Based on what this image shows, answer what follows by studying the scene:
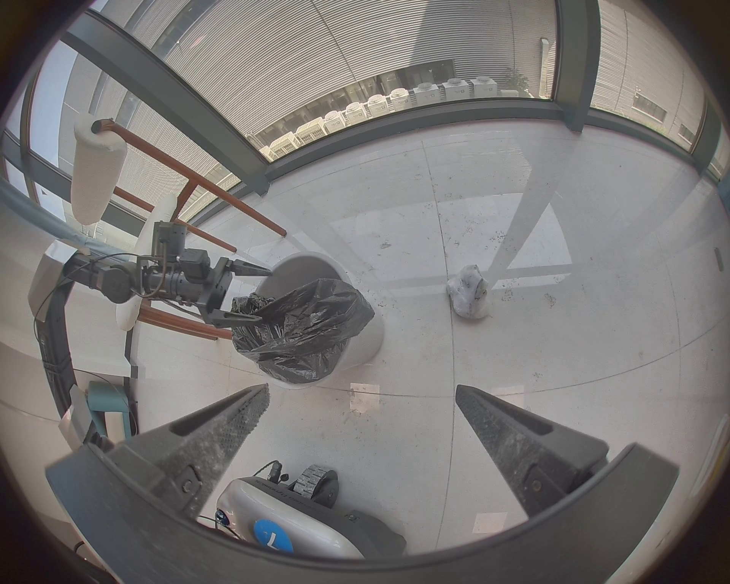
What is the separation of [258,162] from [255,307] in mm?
926

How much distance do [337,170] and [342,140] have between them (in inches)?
5.84

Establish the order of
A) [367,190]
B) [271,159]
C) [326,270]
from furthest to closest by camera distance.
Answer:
[271,159] > [367,190] > [326,270]

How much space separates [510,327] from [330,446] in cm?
54.2

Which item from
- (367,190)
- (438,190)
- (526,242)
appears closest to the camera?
(526,242)

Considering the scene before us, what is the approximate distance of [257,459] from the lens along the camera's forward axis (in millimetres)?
510

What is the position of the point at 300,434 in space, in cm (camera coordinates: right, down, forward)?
(-19.2, 41.5, 48.9)

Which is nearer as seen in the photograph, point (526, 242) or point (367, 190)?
point (526, 242)

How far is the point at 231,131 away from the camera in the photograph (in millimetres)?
630

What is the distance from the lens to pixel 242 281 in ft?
2.520

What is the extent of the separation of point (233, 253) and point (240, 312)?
741 millimetres

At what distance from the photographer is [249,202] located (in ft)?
3.095

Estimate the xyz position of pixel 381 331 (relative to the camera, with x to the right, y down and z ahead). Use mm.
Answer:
(40, 95, 486)

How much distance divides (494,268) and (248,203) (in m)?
1.178

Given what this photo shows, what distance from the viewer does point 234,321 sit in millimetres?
258

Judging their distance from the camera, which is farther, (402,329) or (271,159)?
(271,159)

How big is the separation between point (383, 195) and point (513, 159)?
45.6 cm

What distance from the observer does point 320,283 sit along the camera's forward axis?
272 millimetres

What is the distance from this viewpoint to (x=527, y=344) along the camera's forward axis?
0.354 metres

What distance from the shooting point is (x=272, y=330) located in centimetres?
30.7

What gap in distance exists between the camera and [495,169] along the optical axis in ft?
1.581

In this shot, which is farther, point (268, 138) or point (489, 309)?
point (268, 138)

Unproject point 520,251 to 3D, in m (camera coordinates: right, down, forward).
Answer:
(0.385, -0.103, 0.406)
